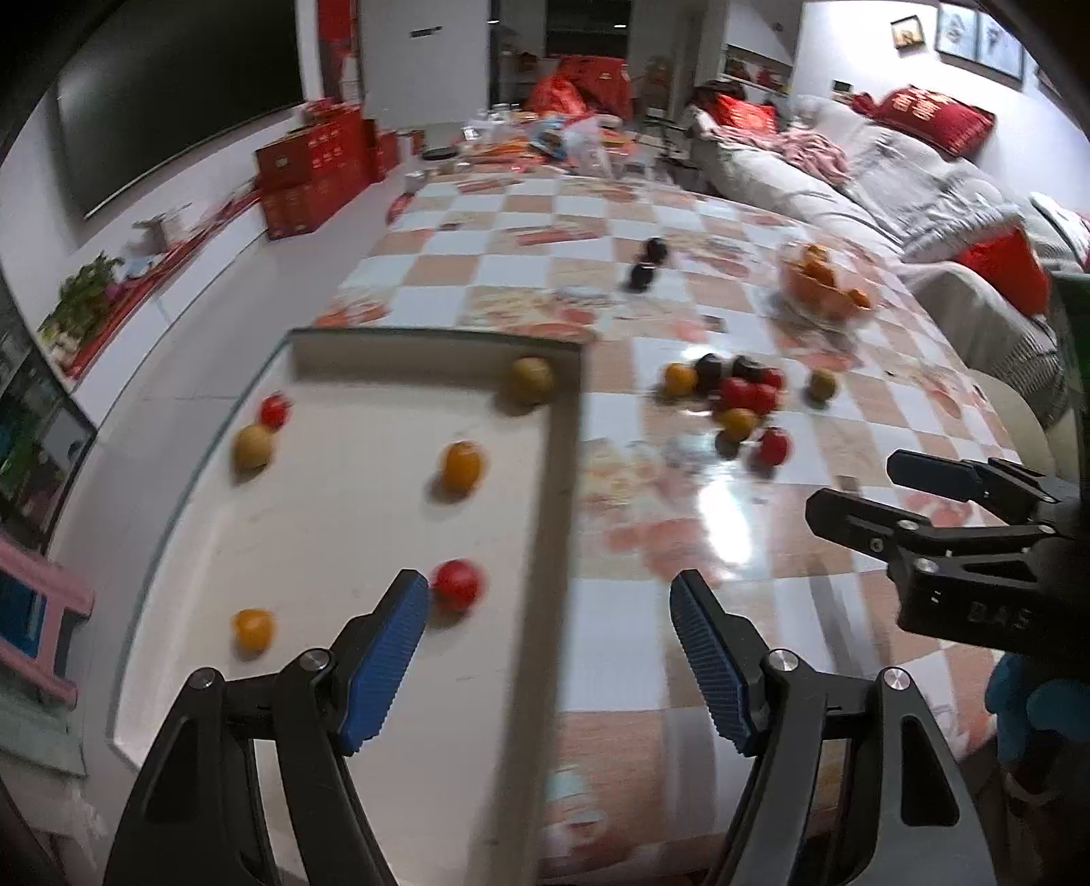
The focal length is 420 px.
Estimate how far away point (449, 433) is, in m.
0.24
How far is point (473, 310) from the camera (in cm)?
31.6
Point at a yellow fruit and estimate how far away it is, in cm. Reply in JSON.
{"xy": [251, 450], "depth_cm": 20.2}
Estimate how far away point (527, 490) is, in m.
0.22
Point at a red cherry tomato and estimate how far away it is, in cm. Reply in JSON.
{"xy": [460, 583], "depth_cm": 16.4}
